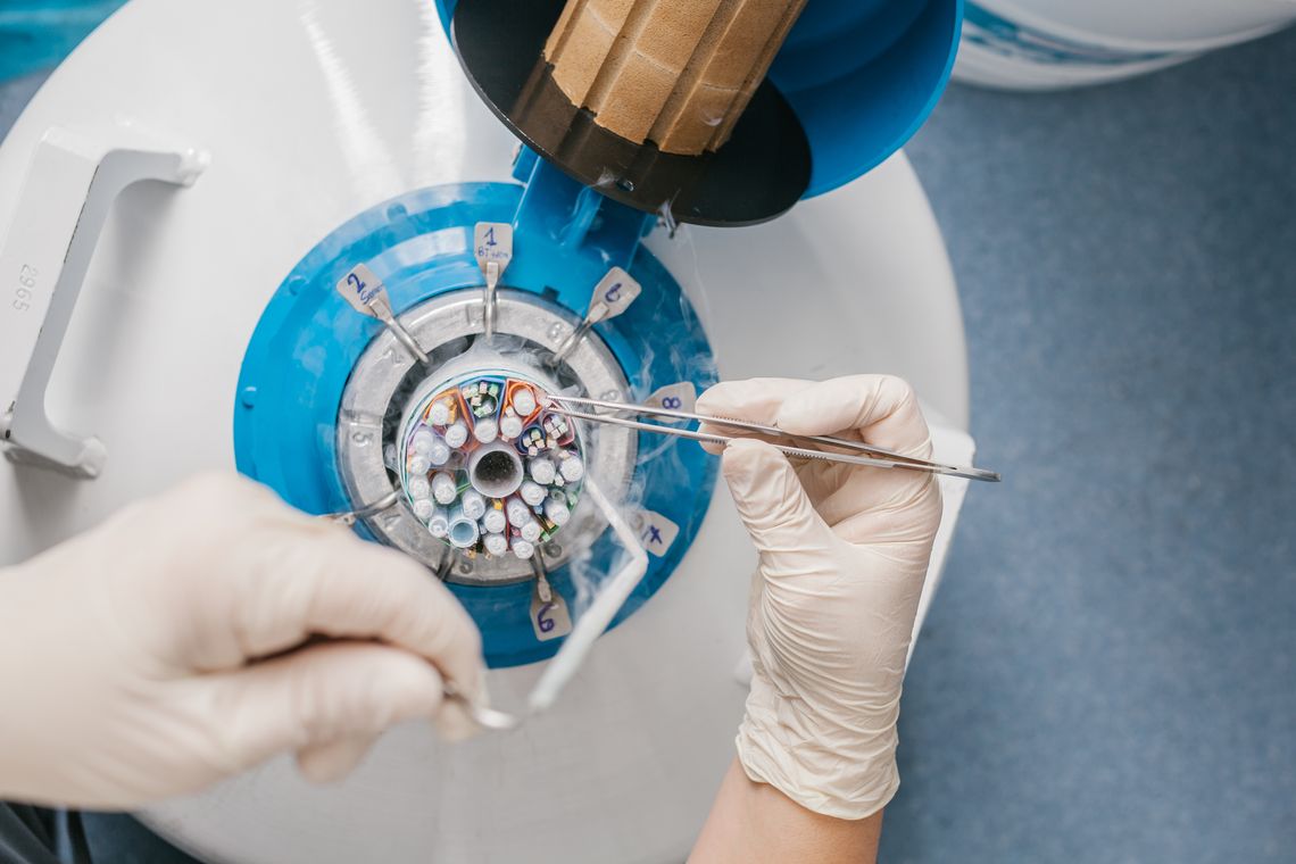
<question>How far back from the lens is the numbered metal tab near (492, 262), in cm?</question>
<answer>61.6 centimeters.</answer>
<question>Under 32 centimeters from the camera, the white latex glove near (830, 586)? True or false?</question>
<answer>False.</answer>
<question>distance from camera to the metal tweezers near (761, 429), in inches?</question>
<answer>23.2 inches.</answer>
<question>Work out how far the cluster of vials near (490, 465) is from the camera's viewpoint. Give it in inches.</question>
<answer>23.1 inches.</answer>
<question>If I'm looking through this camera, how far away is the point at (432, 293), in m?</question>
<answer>0.626 meters.</answer>
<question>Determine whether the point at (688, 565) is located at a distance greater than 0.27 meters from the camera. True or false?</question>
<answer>True.</answer>
